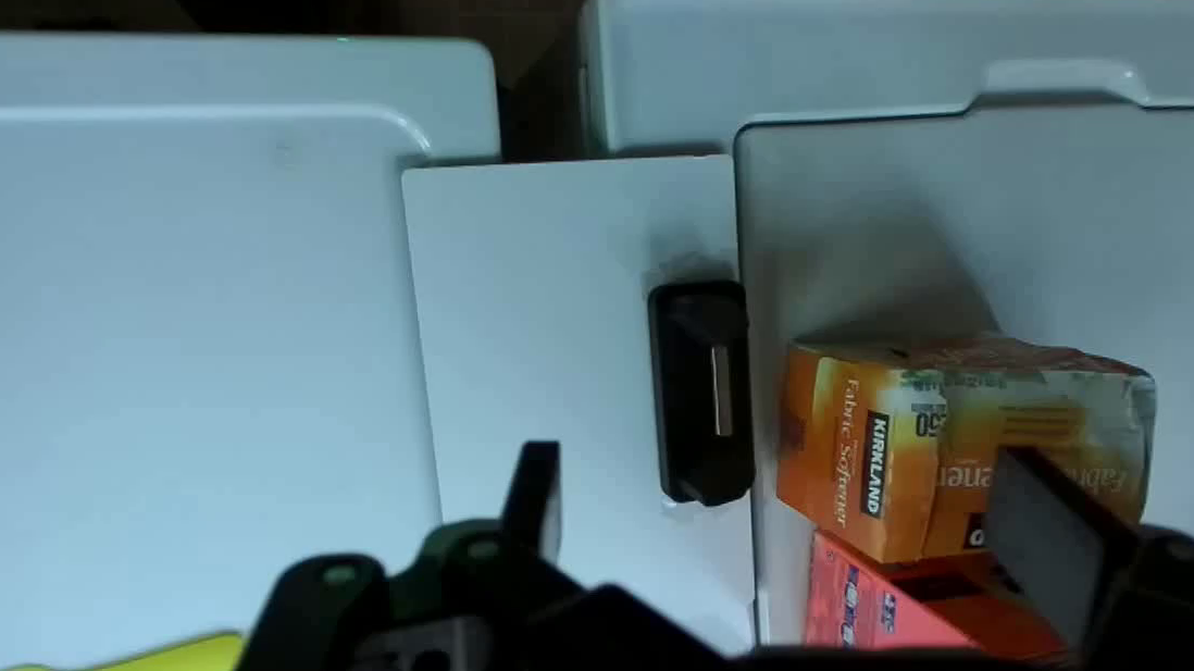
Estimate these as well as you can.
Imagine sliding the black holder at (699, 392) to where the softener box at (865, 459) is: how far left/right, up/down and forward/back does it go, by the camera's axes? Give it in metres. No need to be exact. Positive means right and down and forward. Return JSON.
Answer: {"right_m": 0.09, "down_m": 0.04, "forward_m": -0.05}
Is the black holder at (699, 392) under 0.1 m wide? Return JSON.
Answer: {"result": true}
